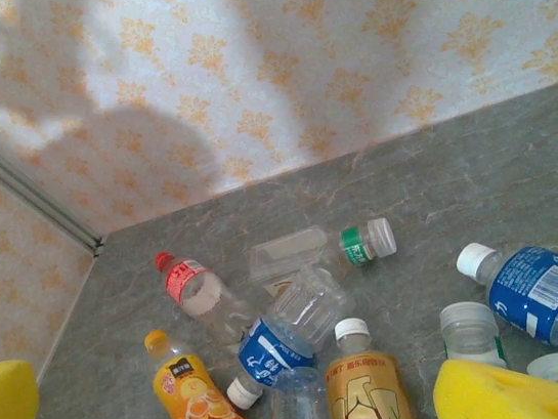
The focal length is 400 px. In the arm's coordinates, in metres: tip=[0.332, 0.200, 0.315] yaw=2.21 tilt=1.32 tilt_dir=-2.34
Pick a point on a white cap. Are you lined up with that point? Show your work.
White cap: at (468, 262)
Spot straight below the gripper: below the picture
Gap right in the picture ≈ 0.076 m
Gap up in the picture ≈ 0.186 m
Picture right, in the arm's axes = (cos(yaw), sin(yaw)) = (cos(2.21), sin(2.21)) = (-0.597, 0.803)
Picture up, in the arm's axes = (-sin(yaw), cos(yaw)) = (-0.803, -0.597)
Move = gap right × picture right + gap up × picture up = 0.076 × (-0.597, 0.803) + 0.186 × (-0.803, -0.597) = (-0.195, -0.050) m
New position = tip + move = (0.332, 0.200) + (-0.195, -0.050) = (0.137, 0.150) m
Distance to move = √((-0.195)² + (-0.050)²) = 0.201 m
Lined up (within 0.02 m)? 0.201 ≥ 0.02, so no
